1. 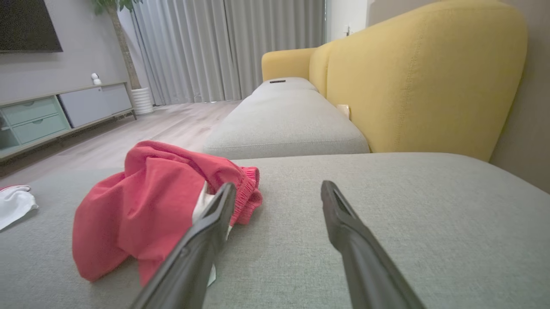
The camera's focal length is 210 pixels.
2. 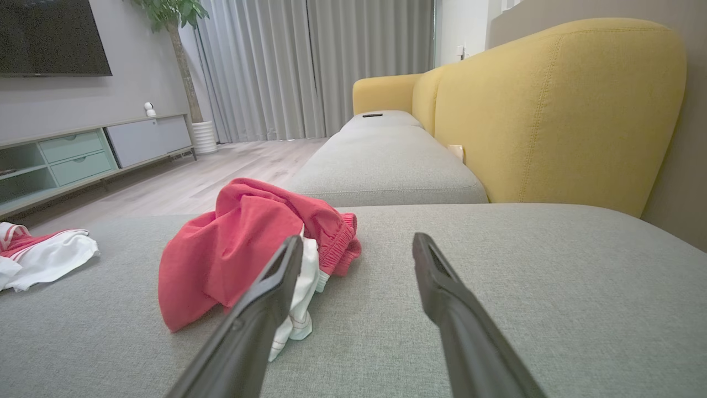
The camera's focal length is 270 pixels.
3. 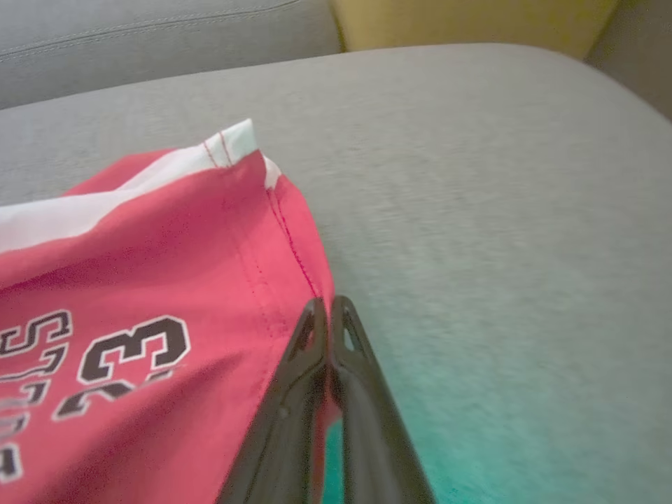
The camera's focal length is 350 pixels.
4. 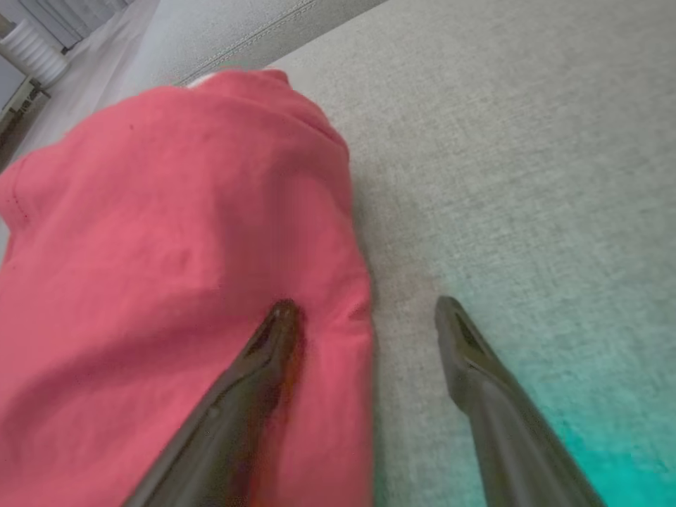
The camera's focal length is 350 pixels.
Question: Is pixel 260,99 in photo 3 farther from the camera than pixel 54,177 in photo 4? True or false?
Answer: True

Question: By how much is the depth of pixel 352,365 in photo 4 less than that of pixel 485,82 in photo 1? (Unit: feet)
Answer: 1.3 ft

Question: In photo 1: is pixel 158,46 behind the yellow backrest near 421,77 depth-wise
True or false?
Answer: True

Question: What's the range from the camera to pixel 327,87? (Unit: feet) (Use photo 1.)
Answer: 5.0 ft

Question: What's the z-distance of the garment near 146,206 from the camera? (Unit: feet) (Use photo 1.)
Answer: 0.6 ft

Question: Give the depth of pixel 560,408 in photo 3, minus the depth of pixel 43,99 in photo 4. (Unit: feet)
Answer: -8.2 ft

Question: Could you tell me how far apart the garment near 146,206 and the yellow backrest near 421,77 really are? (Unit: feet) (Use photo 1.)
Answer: 2.0 ft

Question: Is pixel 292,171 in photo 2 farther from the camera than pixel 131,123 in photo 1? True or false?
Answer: False

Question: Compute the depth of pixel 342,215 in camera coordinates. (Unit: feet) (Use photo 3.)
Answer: 0.5 ft

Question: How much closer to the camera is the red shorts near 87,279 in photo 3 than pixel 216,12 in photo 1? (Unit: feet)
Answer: 10.0 ft

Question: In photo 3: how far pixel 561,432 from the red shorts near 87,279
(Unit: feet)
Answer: 0.5 ft

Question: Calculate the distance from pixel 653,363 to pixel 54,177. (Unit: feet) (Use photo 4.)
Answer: 0.6 ft

